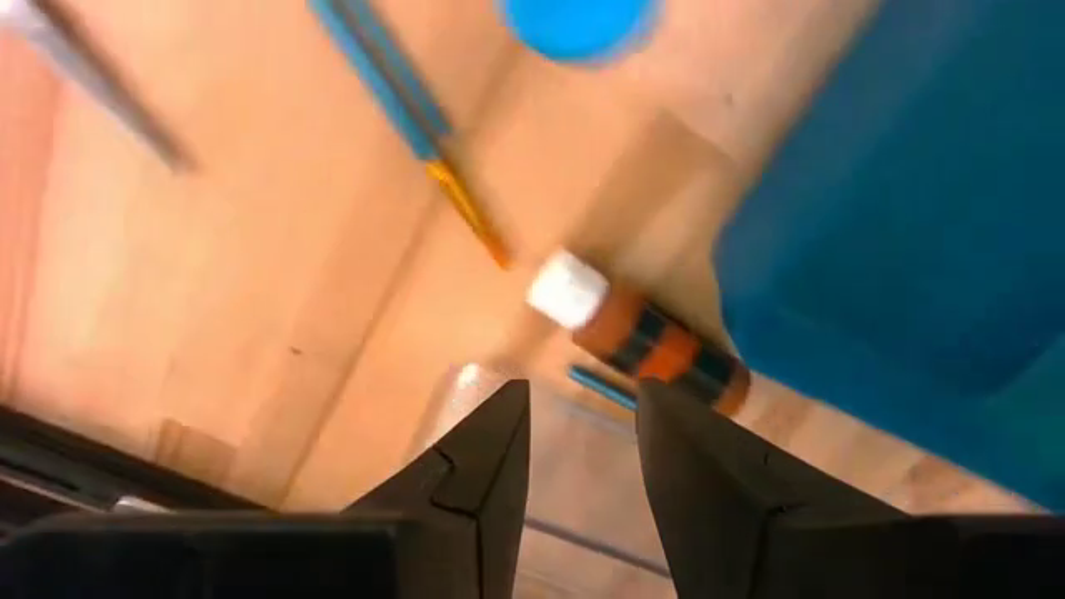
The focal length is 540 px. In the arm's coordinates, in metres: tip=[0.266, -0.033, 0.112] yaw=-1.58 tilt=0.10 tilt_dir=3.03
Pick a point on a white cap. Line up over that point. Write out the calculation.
White cap: pixel (568, 292)
Spot straight below the gripper: (565, 218)
Error right in the picture: about 0.000 m
Error up in the picture: about -0.022 m
Picture right, in the arm's axes = (cos(yaw), sin(yaw)) = (cos(-1.58), sin(-1.58)) = (-0.009, -1.000)
Picture up, in the arm's axes = (-sin(yaw), cos(yaw)) = (1.000, -0.009)
Move = error right * picture right + error up * picture up = 0.000 * (-0.009, -1.000) + (-0.022) * (1.000, -0.009) = (-0.022, 0.000) m
Target = tip + move = (0.266, -0.033) + (-0.022, 0.000) = (0.244, -0.033) m
Distance to move = sqrt((-0.022)^2 + 0.000^2) = 0.022 m
Lined up before the move (within 0.02 m)? 0.022 >= 0.02, so no
